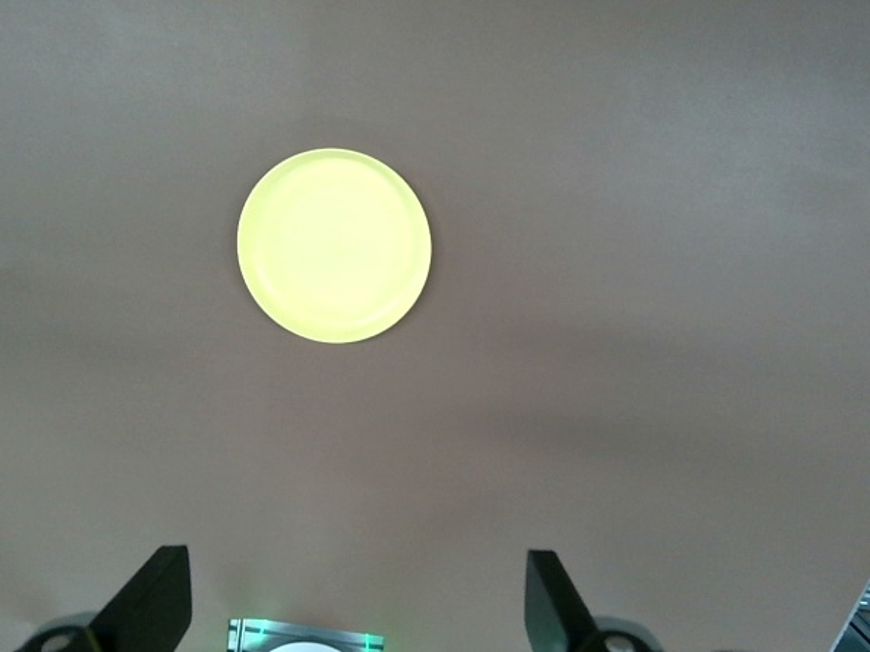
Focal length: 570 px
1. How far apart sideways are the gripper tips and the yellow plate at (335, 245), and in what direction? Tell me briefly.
2.0 in left, roughly.
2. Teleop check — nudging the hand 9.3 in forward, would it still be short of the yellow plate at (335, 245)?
Yes.
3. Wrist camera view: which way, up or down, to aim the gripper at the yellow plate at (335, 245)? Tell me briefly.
Up from the camera's view.
